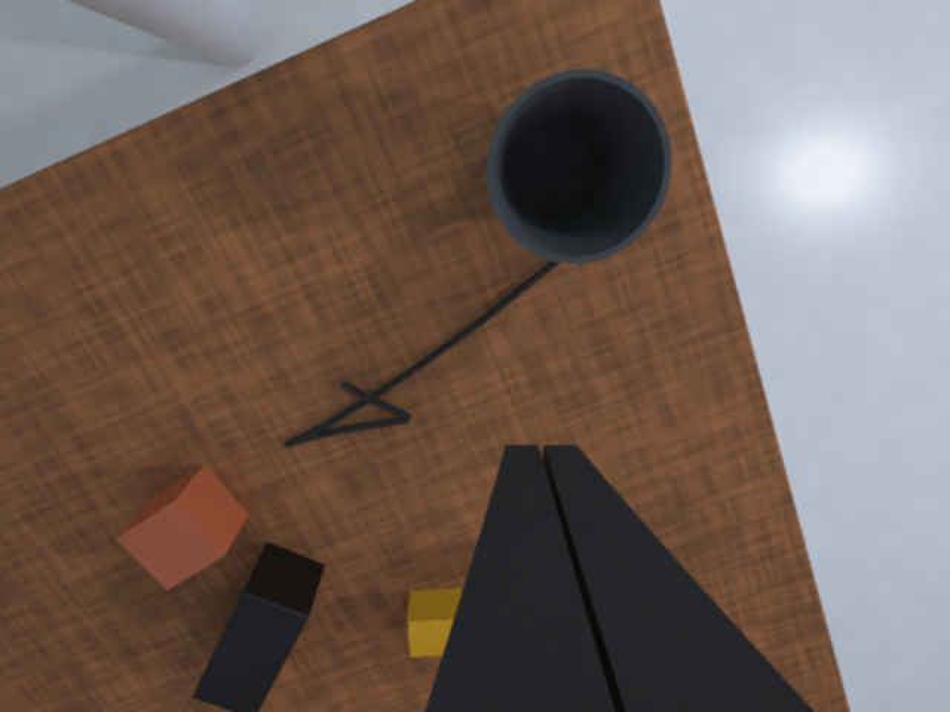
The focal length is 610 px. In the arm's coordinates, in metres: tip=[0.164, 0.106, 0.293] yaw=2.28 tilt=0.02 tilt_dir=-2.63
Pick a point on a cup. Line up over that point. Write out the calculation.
Cup: at (579, 166)
Where the gripper would land: (478, 254)
Gap right in the image ≈ 0.053 m
Gap up in the image ≈ 0.048 m
Image right, in the arm's axes = (cos(yaw), sin(yaw)) = (cos(2.28), sin(2.28)) = (-0.651, 0.759)
Image up, in the arm's axes = (-sin(yaw), cos(yaw)) = (-0.759, -0.651)
Move = gap right · image right + gap up · image up = 0.053 · (-0.651, 0.759) + 0.048 · (-0.759, -0.651) = (-0.071, 0.009) m
New position = tip + move = (0.164, 0.106) + (-0.071, 0.009) = (0.093, 0.115) m
Distance to move = √((-0.071)² + 0.009²) = 0.072 m
Lined up before the move (within 0.02 m)? 0.072 ≥ 0.02, so no
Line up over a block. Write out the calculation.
Block: at (431, 620)
Where the gripper would land: (478, 254)
Gap right in the image ≈ -0.027 m
Gap up in the image ≈ -0.225 m
Image right, in the arm's axes = (cos(yaw), sin(yaw)) = (cos(2.28), sin(2.28)) = (-0.651, 0.759)
Image up, in the arm's axes = (-sin(yaw), cos(yaw)) = (-0.759, -0.651)
Move = gap right · image right + gap up · image up = -0.027 · (-0.651, 0.759) + (-0.225) · (-0.759, -0.651) = (0.188, 0.126) m
New position = tip + move = (0.164, 0.106) + (0.188, 0.126) = (0.352, 0.232) m
Distance to move = √(0.188² + 0.126²) = 0.226 m
Lined up before the move (within 0.02 m)? 0.226 ≥ 0.02, so no
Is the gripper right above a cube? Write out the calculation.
Cube: at (184, 528)
Where the gripper would land: (478, 254)
Gap right in the image ≈ -0.165 m
Gap up in the image ≈ -0.149 m
Image right, in the arm's axes = (cos(yaw), sin(yaw)) = (cos(2.28), sin(2.28)) = (-0.651, 0.759)
Image up, in the arm's axes = (-sin(yaw), cos(yaw)) = (-0.759, -0.651)
Move = gap right · image right + gap up · image up = -0.165 · (-0.651, 0.759) + (-0.149) · (-0.759, -0.651) = (0.221, -0.028) m
New position = tip + move = (0.164, 0.106) + (0.221, -0.028) = (0.385, 0.078) m
Distance to move = √(0.221² + (-0.028)²) = 0.223 m
Lined up (within 0.02 m)? 0.223 ≥ 0.02, so no
